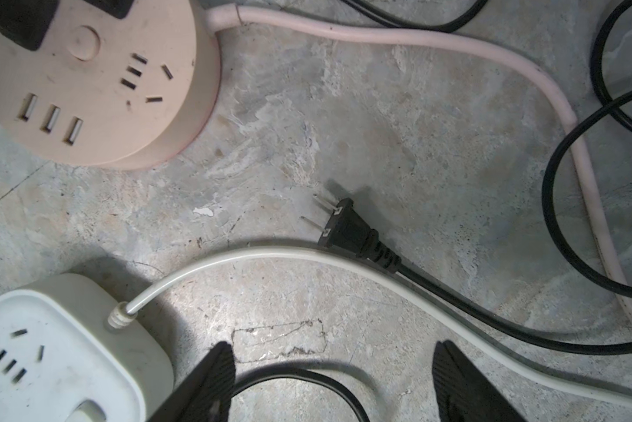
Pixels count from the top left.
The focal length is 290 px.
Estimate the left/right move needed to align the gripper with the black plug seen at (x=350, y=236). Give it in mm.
12 mm right

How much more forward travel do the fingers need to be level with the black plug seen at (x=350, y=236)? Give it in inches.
2.7 in

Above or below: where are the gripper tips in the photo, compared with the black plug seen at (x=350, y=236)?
below

